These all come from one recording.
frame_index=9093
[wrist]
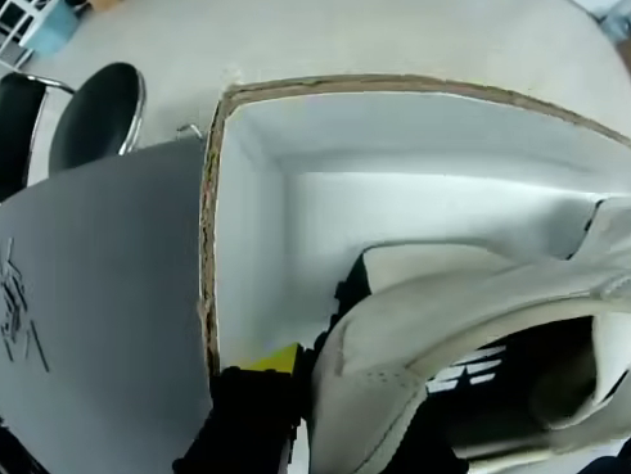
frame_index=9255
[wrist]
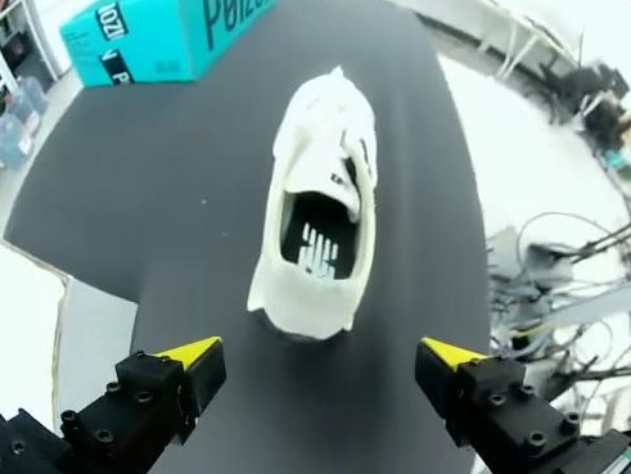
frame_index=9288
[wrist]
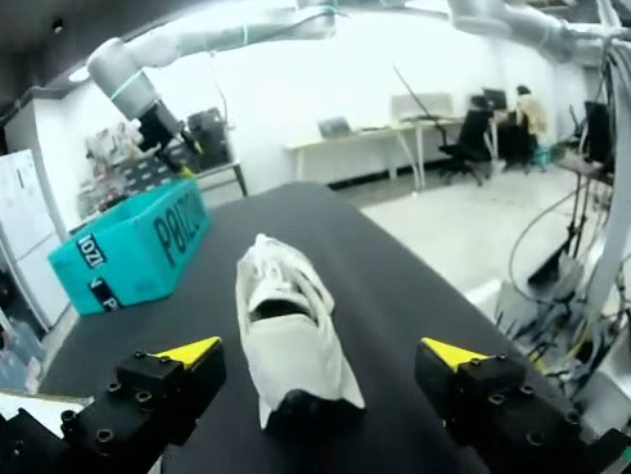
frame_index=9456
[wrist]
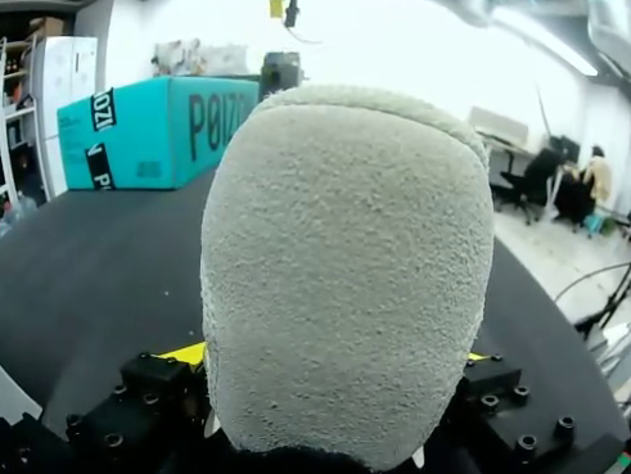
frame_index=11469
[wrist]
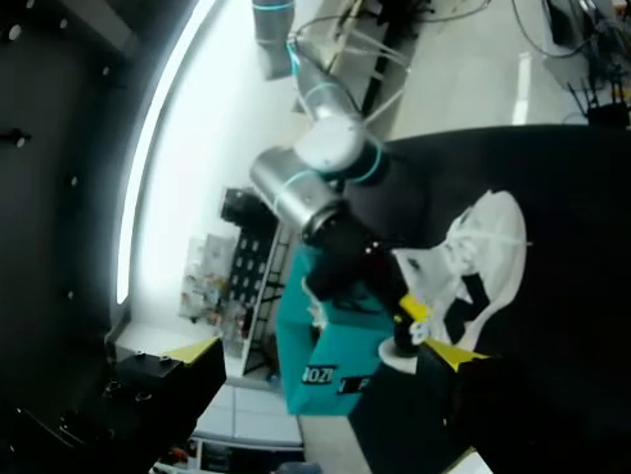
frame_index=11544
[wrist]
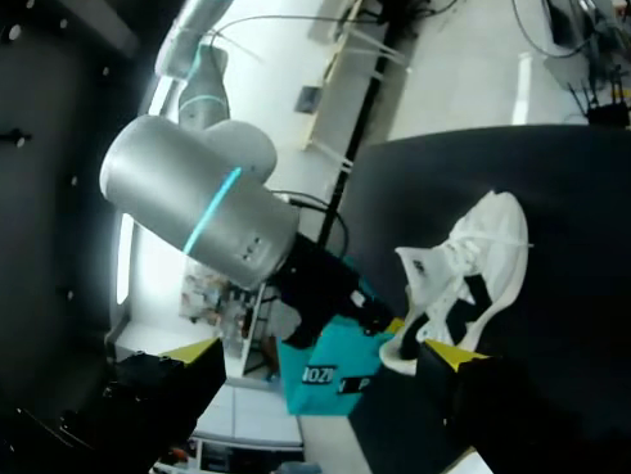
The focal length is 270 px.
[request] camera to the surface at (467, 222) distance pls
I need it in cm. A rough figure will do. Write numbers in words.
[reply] thirty centimetres
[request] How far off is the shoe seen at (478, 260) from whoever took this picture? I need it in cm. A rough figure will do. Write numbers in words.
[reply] twenty-eight centimetres
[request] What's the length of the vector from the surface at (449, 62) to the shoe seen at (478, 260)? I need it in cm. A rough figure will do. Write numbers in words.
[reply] two hundred twenty-five centimetres
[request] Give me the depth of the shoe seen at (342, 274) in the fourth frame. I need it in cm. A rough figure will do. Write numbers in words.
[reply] five centimetres
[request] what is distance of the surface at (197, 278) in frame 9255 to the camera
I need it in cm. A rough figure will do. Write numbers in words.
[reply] twenty-three centimetres
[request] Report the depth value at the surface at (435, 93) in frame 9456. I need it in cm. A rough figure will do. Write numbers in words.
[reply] two hundred sixty-one centimetres
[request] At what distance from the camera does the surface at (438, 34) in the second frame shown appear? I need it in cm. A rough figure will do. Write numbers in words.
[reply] two hundred eleven centimetres
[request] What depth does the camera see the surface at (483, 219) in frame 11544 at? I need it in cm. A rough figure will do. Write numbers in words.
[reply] twenty-nine centimetres
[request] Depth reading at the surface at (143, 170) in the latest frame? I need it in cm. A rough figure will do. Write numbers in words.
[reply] nineteen centimetres
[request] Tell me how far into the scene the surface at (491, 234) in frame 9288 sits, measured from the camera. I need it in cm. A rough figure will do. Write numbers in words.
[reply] one hundred eighty-six centimetres
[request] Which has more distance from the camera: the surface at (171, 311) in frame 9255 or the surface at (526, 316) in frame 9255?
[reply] the surface at (526, 316) in frame 9255
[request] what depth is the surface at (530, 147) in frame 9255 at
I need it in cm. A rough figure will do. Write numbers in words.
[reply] one hundred sixty-five centimetres
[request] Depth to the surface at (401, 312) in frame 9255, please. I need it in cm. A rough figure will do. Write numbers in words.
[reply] twenty-four centimetres
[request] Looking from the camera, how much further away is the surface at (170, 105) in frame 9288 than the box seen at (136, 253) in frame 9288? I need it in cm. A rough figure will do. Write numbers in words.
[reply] two hundred thirteen centimetres
